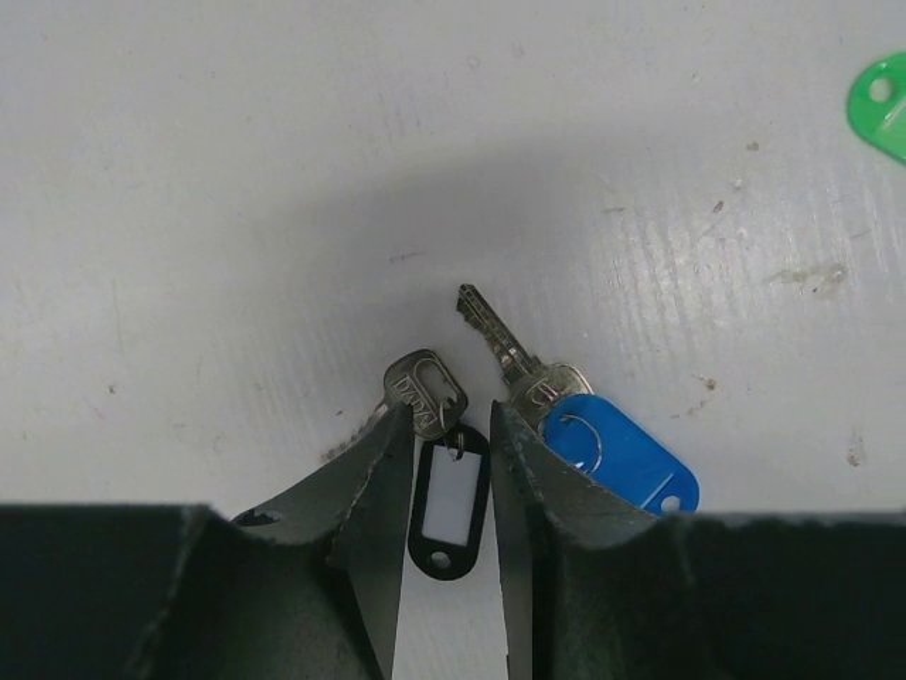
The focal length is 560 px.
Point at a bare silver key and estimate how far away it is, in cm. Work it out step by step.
Location: (540, 386)
Opposite edges: (458, 290), (558, 402)
Apparent size = √((558 − 458)² + (402 − 290)²) = 150 px
True size ≈ 4.2 cm
Distance from the camera = focal length × true size ÷ apparent size = 560 × 4.2 ÷ 150 = 15.7 cm
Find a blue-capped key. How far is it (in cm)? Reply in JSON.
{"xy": [586, 428], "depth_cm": 15.2}
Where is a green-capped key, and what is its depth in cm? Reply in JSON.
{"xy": [879, 91], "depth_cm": 13.5}
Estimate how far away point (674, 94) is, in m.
0.144
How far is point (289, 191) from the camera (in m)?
0.162
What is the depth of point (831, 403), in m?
0.147
